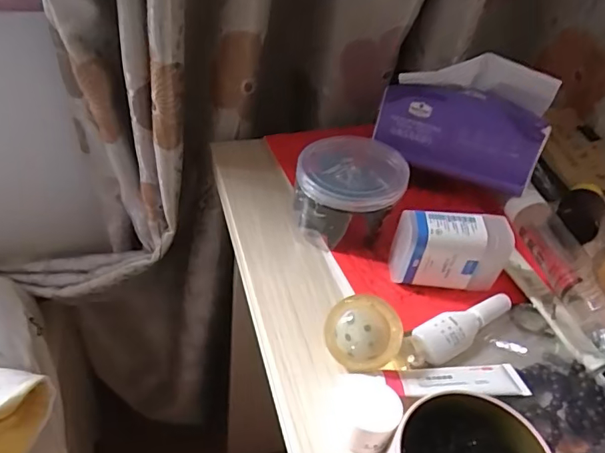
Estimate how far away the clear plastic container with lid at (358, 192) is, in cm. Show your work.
Edge pixels: (294, 184), (408, 184)
Physical span ≈ 10.3 cm
Span in the image = 408 − 294 = 114 px
Focal length ≈ 500 px
Depth = focal length × physical span ÷ span in the image = 500 × 10.3 ÷ 114 = 45.2 cm
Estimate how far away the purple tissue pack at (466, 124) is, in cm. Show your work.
Edge pixels: (384, 91), (546, 140)
Physical span ≈ 16.3 cm
Span in the image = √((546 − 384)² + (140 − 91)²) = 169 px
Depth = focal length × physical span ÷ span in the image = 500 × 16.3 ÷ 169 = 48.2 cm
